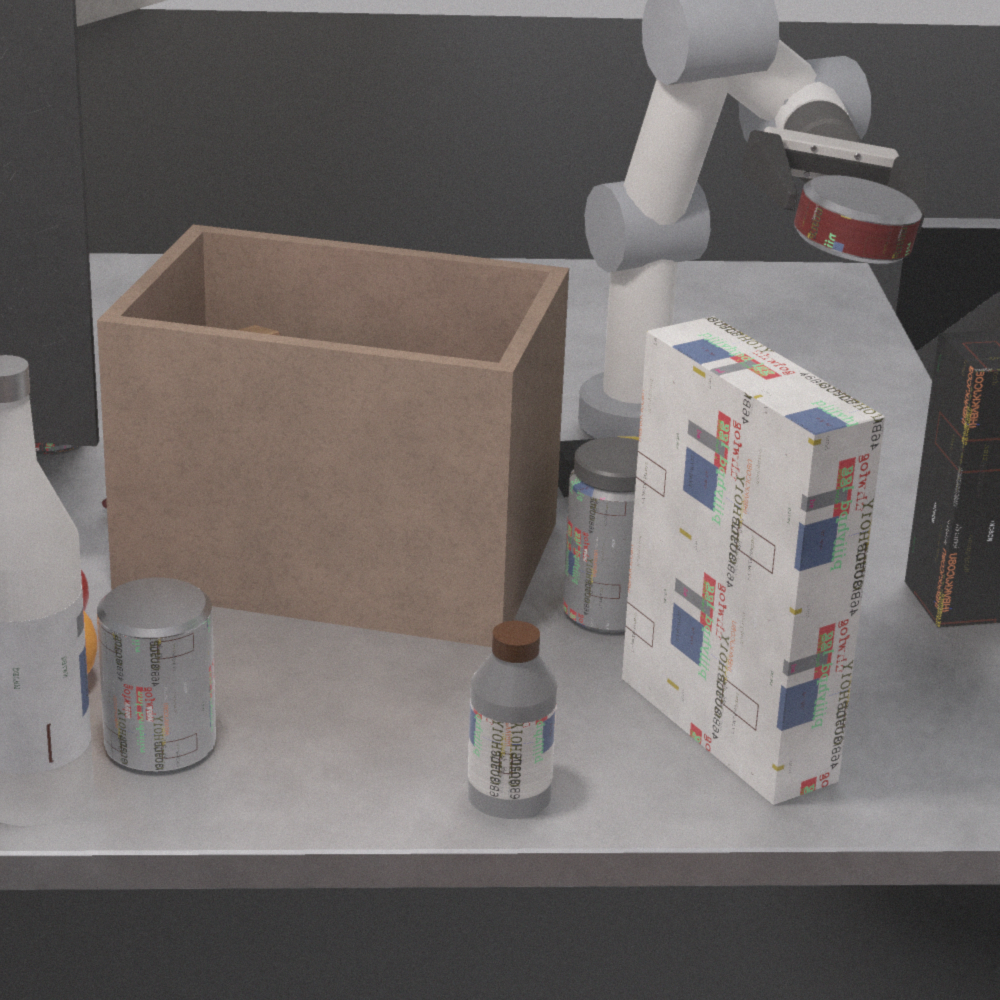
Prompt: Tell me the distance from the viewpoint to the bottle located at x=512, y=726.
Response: about 1.39 metres

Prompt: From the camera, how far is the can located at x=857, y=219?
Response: about 1.52 metres

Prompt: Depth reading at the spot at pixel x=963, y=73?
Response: about 5.73 metres

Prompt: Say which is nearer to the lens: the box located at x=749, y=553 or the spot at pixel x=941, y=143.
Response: the box located at x=749, y=553

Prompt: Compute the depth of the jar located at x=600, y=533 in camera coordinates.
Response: about 1.59 metres

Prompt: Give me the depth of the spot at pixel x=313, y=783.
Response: about 1.45 metres

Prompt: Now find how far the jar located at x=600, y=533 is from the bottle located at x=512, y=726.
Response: about 0.24 metres

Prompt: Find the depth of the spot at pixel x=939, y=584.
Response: about 1.65 metres

